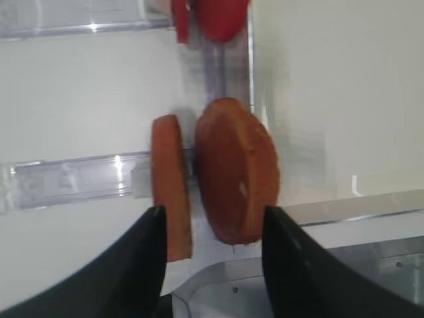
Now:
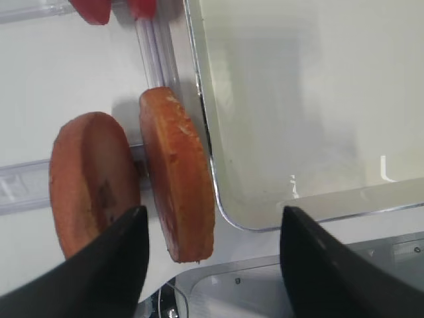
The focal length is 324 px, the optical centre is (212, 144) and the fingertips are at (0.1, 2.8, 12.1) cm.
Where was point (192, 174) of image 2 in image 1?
[266, 166]
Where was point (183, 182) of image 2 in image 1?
[259, 172]
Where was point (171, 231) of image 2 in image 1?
[234, 217]
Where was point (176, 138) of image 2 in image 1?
[254, 138]
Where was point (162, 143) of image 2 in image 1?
[243, 141]
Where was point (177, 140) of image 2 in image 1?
[255, 139]
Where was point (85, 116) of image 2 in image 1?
[168, 117]
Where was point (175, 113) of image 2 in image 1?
[250, 119]
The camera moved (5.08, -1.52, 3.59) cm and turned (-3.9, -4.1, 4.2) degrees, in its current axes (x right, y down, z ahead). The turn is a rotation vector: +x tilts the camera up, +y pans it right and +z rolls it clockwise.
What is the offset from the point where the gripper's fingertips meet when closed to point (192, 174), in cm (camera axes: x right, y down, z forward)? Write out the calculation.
In image 1: (266, 166)
Lens distortion: small
Corrected for the turn = (266, 166) rotated by (3.9, 4.1, -4.2) degrees = (291, 139)
Disparity in x = 291 - 192 = 99 px
Pixels from centre = 291 - 212 = 79 px
Depth = (focal length × move right - pixels from centre × move ahead) / disparity = (324 × 5.08 - 79 × 3.59) / 99 = (1645.92 - 283.61) / 99 = 1362.31 / 99 = 13.8 cm
Right of the camera = (x - centre x) × depth / focal length = (192 - 212) × 13.8 / 324 = -0.9 cm
Down from the camera = (y - centre y) × depth / focal length = (174 - 144) × 13.8 / 324 = 1.3 cm
From the fingertips = (right, down, depth) - fingertips = (-0.9, 1.3, 13.8) - (0.1, 2.8, 12.1) = (-1.0, -1.5, 1.7) cm
Is that point where the fingertips would close? no
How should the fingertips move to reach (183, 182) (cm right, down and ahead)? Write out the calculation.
In image 1: (259, 172)
Lens distortion: small
Corrected for the turn = (259, 172) rotated by (3.9, 4.1, -4.2) degrees = (284, 146)
Disparity in x = 284 - 183 = 101 px
Pixels from centre = 284 - 212 = 72 px
Depth = (focal length × move right - pixels from centre × move ahead) / disparity = (324 × 5.08 - 72 × 3.59) / 101 = (1645.92 - 258.48) / 101 = 1387.44 / 101 = 13.7 cm
Right of the camera = (x - centre x) × depth / focal length = (183 - 212) × 13.7 / 324 = -1.2 cm
Down from the camera = (y - centre y) × depth / focal length = (182 - 144) × 13.7 / 324 = 1.6 cm
From the fingertips = (right, down, depth) - fingertips = (-1.2, 1.6, 13.7) - (0.1, 2.8, 12.1) = (-1.3, -1.2, 1.6) cm
Is that point where the fingertips would close? no
